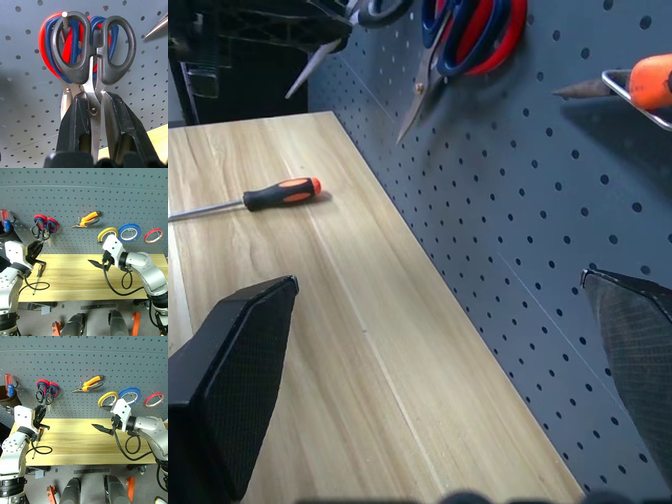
distance from camera to the screwdriver at 246,200 (cm)	43.1
pixel 626,312 depth from viewpoint (cm)	8.8
nearer the camera, pixel 339,359 or pixel 403,181	pixel 339,359
the screwdriver at 246,200 → pixel 260,141 length (cm)	13.1
depth of pixel 306,446 (cm)	28.6
